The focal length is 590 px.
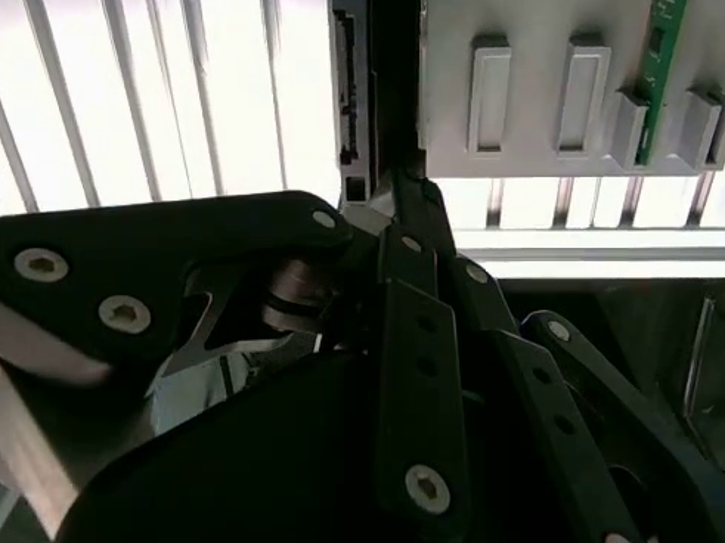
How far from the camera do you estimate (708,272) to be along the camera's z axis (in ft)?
1.19

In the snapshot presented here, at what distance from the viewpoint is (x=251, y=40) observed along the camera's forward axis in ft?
0.96

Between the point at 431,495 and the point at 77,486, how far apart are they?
1.57 inches

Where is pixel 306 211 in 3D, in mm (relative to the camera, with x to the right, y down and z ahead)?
(-11, -12, 112)

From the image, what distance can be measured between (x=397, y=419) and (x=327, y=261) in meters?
0.04

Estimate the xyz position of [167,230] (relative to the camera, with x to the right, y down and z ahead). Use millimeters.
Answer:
(-30, -6, 91)

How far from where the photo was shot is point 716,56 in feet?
0.93

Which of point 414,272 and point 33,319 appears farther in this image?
point 414,272

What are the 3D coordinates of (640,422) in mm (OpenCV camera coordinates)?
(48, 26, 102)

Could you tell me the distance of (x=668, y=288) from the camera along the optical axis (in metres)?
1.36

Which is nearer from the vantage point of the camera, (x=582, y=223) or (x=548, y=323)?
(x=548, y=323)

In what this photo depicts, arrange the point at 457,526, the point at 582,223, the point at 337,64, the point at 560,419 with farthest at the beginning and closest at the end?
the point at 582,223 > the point at 337,64 > the point at 560,419 > the point at 457,526

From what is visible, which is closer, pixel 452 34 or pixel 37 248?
pixel 37 248

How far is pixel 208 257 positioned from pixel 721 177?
0.33 metres

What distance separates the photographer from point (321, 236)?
0.351ft

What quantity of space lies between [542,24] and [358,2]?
0.17 metres

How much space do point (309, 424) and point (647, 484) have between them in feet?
0.20

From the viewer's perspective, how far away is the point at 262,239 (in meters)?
0.10

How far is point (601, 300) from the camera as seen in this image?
1389 mm

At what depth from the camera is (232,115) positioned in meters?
0.32

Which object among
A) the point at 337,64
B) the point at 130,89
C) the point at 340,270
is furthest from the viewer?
the point at 130,89

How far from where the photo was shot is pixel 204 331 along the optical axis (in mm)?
99

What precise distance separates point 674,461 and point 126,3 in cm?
30.2
